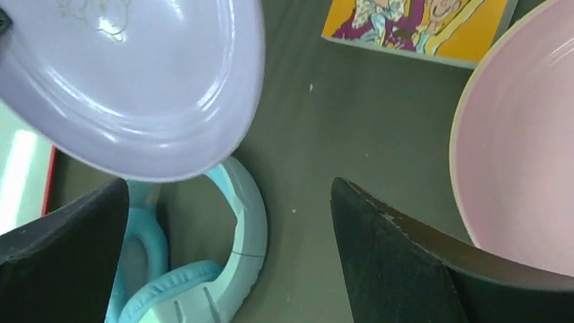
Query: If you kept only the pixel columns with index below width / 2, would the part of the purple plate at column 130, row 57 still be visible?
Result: Yes
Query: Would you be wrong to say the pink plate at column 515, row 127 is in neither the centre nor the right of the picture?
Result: Yes
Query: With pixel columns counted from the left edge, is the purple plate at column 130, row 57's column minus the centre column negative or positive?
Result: Negative
